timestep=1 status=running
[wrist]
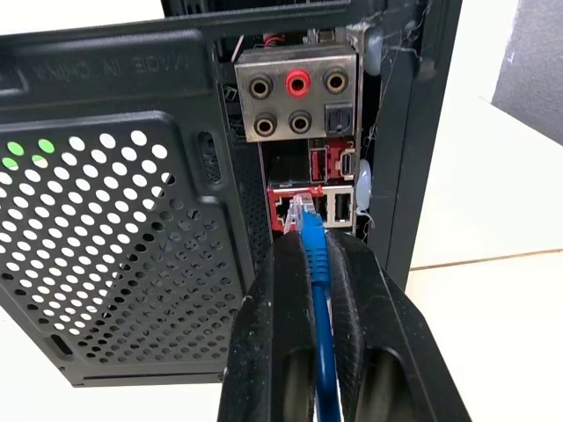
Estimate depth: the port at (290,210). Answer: 12.9 cm
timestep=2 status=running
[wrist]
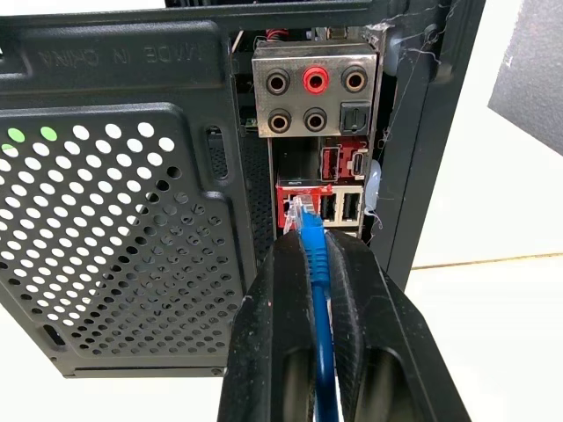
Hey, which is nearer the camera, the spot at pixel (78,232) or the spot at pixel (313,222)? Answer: The spot at pixel (313,222)
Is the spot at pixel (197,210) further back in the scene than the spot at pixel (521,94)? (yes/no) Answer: No
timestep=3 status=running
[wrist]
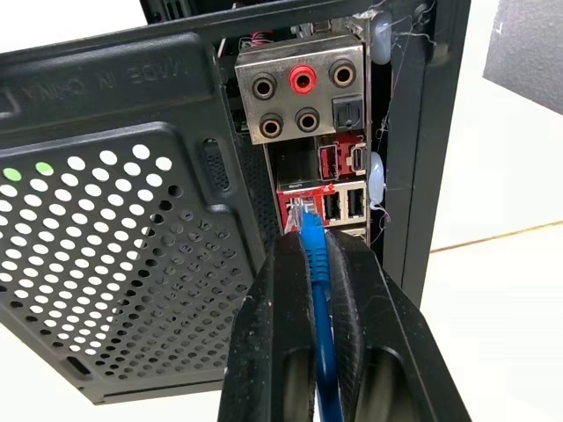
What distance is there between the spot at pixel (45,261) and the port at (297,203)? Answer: 10.0 cm
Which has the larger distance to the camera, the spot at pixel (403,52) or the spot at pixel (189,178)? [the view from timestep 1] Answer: The spot at pixel (189,178)
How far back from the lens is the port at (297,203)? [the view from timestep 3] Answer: 12.5 cm
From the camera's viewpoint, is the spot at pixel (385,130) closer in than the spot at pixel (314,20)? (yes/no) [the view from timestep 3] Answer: No
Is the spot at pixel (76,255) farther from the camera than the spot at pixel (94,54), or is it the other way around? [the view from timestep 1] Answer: The spot at pixel (76,255)
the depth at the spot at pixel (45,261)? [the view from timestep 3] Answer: 13.3 cm
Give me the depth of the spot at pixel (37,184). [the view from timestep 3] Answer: 11.2 cm
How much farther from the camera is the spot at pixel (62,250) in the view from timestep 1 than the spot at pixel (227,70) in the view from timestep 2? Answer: 4.1 cm
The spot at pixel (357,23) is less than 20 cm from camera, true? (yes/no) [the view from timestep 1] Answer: Yes
